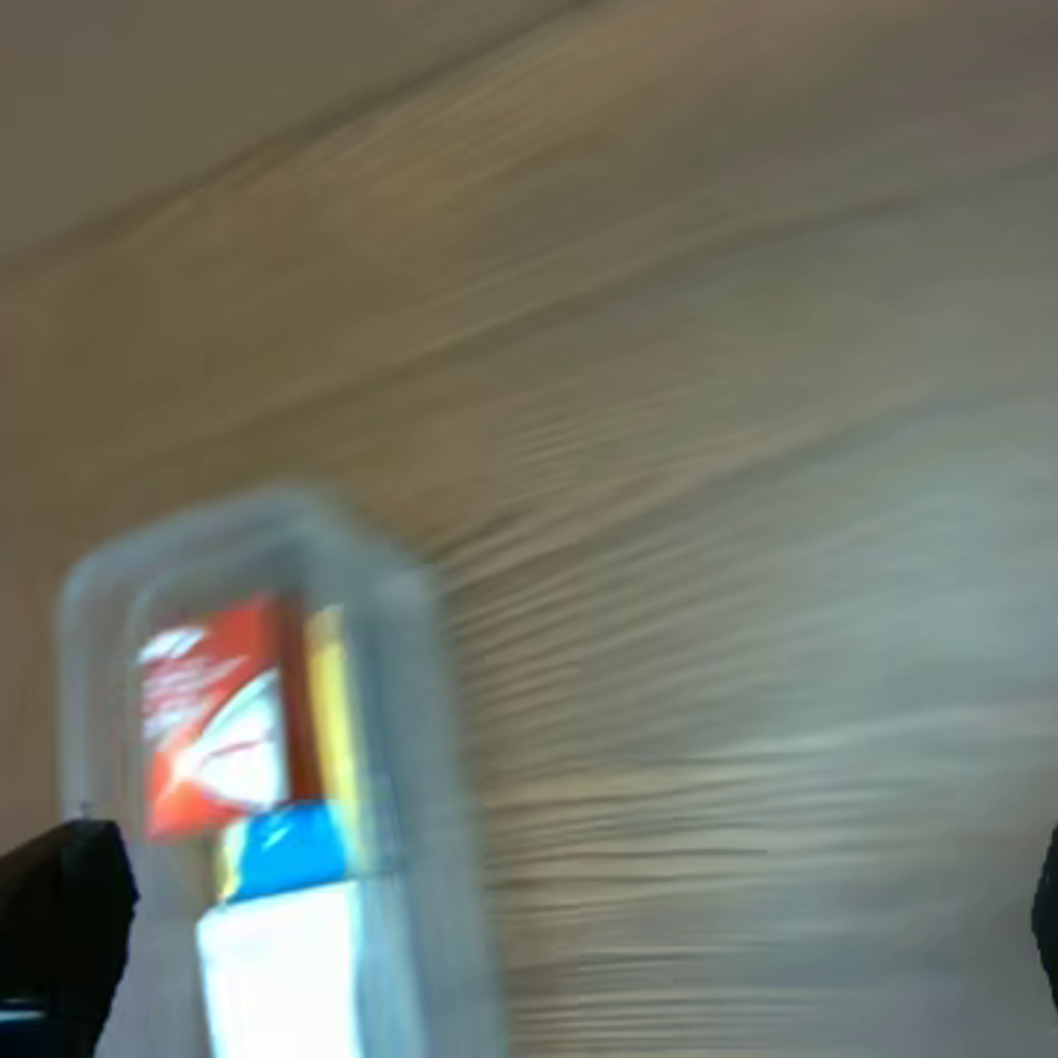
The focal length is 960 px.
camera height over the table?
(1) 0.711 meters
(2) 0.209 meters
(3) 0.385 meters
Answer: (3) 0.385 meters
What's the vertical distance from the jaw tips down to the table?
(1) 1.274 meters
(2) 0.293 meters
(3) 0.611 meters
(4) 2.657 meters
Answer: (2) 0.293 meters
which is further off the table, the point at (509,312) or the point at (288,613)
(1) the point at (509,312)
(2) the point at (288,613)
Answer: (2) the point at (288,613)
